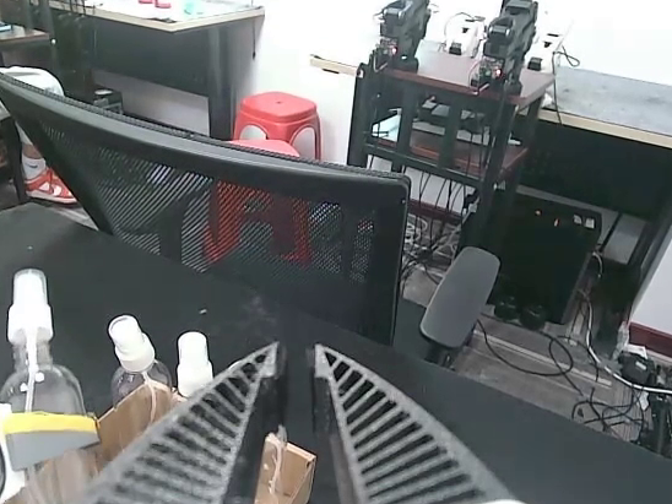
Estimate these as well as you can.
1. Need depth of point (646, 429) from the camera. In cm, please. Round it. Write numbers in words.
one hundred seventeen centimetres
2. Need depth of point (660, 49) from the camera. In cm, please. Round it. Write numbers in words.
one hundred thirty-four centimetres
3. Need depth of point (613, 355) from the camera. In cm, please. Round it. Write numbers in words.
one hundred forty-six centimetres
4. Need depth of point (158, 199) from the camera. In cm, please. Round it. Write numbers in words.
fifty-four centimetres
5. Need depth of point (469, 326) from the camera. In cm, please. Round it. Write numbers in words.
sixty-nine centimetres
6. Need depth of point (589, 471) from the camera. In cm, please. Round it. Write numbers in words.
forty-three centimetres
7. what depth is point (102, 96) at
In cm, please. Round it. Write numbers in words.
two hundred sixteen centimetres
